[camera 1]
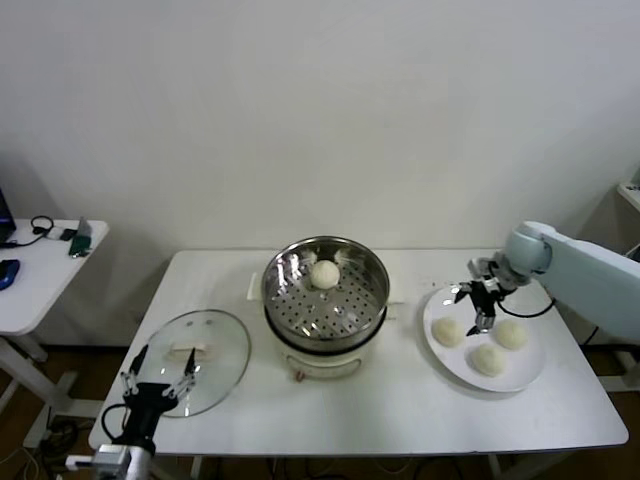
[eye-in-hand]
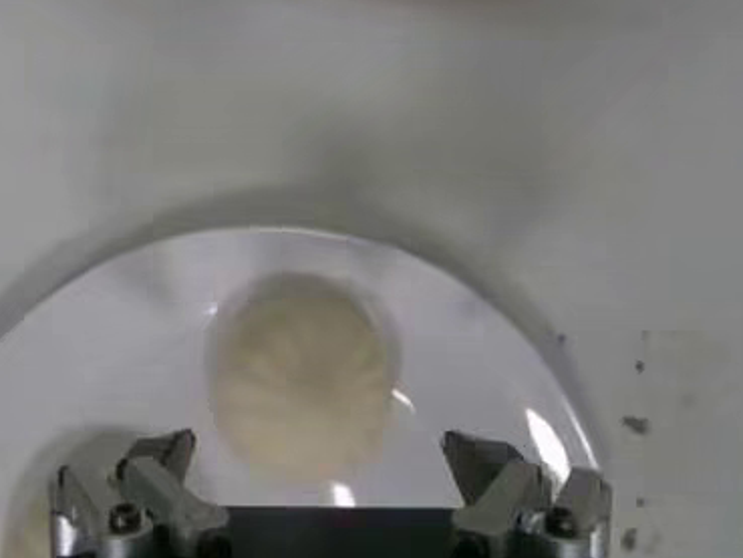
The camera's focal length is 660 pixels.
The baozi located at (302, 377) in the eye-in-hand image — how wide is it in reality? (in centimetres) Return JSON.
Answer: {"answer_cm": 8.5}
